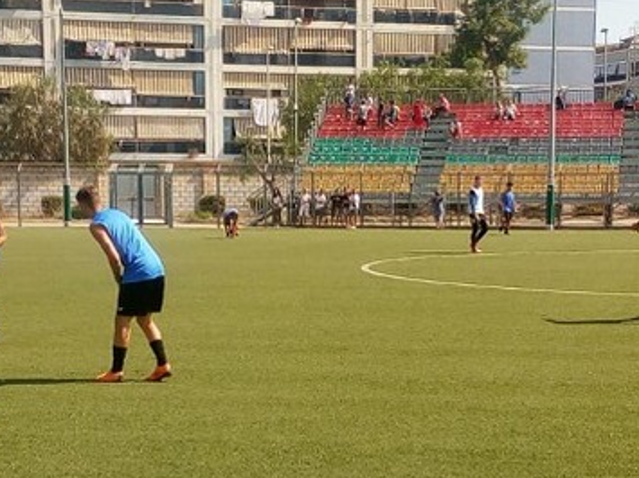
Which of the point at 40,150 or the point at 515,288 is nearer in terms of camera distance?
the point at 515,288

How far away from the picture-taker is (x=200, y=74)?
70.1 metres

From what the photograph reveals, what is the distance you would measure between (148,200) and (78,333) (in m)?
30.9

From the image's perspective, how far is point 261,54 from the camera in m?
71.1

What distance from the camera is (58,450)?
7309 mm

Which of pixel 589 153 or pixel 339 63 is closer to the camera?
pixel 589 153

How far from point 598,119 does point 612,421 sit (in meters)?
39.1

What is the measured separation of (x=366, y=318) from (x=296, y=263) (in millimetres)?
8362

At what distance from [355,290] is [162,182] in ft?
87.4

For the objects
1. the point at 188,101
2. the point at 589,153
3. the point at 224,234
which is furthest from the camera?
the point at 188,101

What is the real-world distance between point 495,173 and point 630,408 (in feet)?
110

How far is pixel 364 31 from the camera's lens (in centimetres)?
7215

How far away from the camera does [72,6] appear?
6824cm

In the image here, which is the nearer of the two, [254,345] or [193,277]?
[254,345]

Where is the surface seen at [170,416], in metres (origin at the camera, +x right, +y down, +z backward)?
(-1.21, 1.43, -8.31)

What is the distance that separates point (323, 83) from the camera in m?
60.9

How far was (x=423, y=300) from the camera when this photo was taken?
15467 millimetres

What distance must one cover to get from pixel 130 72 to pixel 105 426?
2492 inches

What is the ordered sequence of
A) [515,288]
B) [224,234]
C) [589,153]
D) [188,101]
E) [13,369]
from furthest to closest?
[188,101] → [589,153] → [224,234] → [515,288] → [13,369]

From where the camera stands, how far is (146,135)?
69.9 metres

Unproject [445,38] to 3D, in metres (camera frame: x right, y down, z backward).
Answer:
(9.18, -14.62, -73.26)

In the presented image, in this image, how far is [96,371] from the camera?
1025 centimetres

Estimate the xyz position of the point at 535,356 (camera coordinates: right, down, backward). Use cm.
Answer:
(227, 123, -1074)
